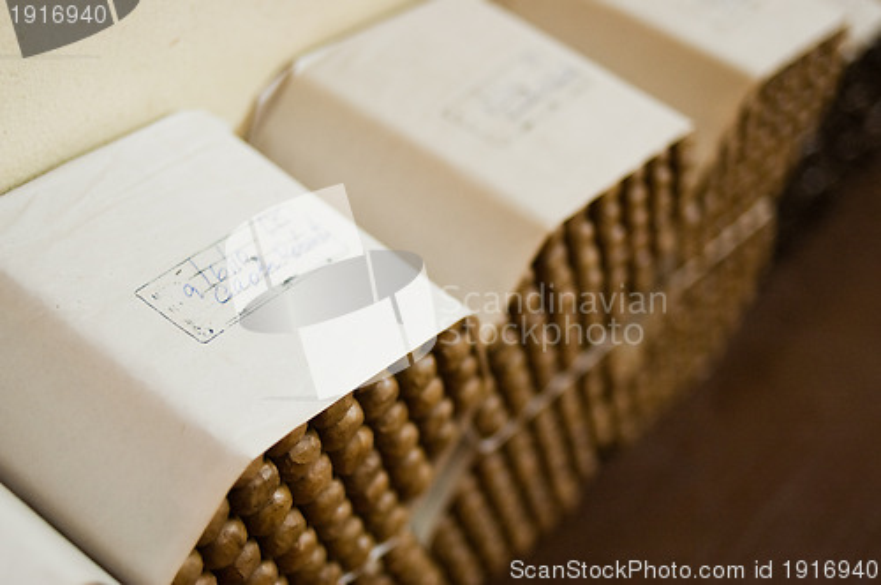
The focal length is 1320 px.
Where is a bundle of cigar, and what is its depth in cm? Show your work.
Position in the image: (769, 138)
Endpoints: (698, 236), (841, 34)
Size in pixels = sqrt((841 - 698)^2 + (236 - 34)^2) = 247 px
True size: about 15.0 cm
Distance = focal length * true size / size in pixels = 1320 * 15.0 / 247 = 80.2 cm
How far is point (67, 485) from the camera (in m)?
0.575
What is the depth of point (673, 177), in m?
0.723
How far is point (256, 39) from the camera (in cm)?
69.9
